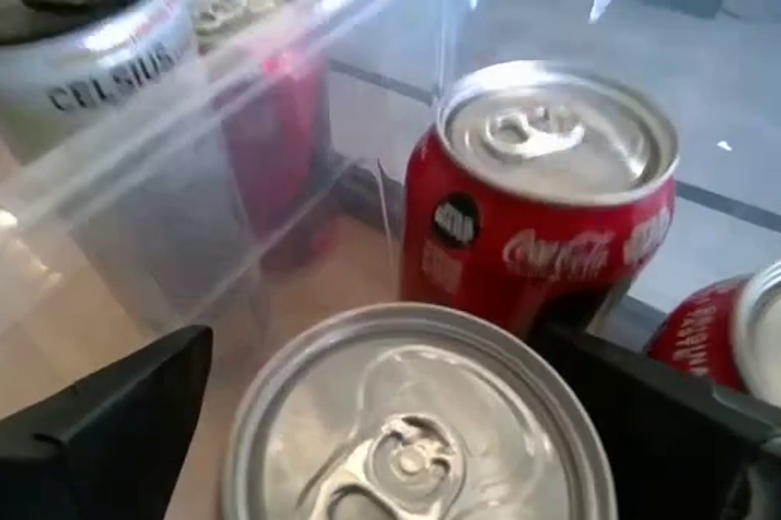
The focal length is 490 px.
1. Wiping the photo from its left edge toward its right edge, which gets reached sooner, the silver-topped can @ (417, 427) or the upright red cola can @ (537, 205)?
the silver-topped can
2. If you trim the photo inward from its left edge, which gets cut off first, the upright red cola can @ (537, 205) or the silver-topped can @ (417, 427)?
the silver-topped can
